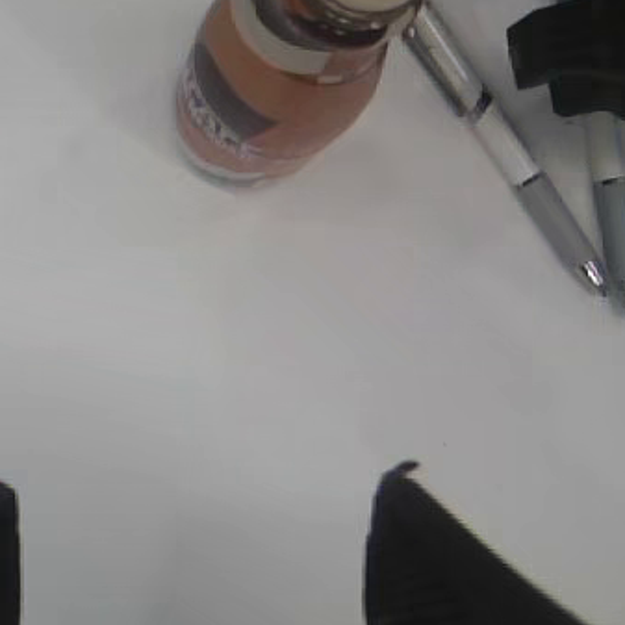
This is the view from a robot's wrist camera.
Find: distance between gripper tips and the bottle. (Unit: meters)
=> 0.161
